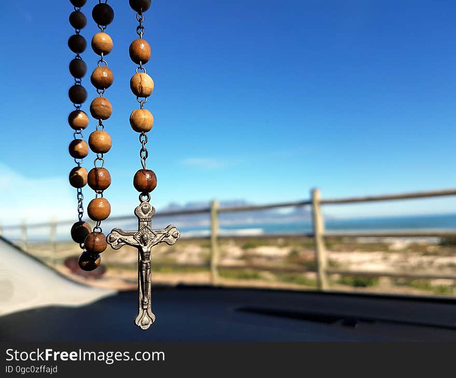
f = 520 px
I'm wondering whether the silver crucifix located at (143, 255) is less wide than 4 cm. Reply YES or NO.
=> YES.
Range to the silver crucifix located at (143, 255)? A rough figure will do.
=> 18 cm.
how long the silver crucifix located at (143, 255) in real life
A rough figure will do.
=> 4 cm.
